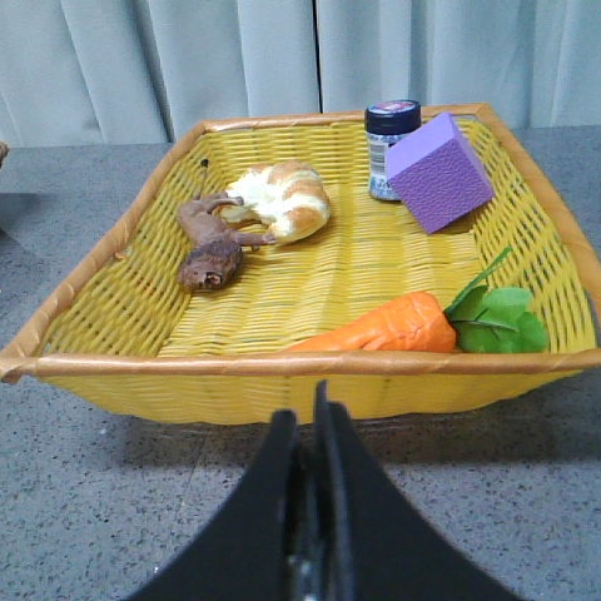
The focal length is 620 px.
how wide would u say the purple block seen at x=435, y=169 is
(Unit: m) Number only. 0.063
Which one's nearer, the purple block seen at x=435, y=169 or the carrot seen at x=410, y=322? carrot
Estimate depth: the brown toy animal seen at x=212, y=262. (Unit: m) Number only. 0.439
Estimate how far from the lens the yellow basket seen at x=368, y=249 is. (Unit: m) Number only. 0.490
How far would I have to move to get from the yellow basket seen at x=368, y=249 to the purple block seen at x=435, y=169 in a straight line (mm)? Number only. 80
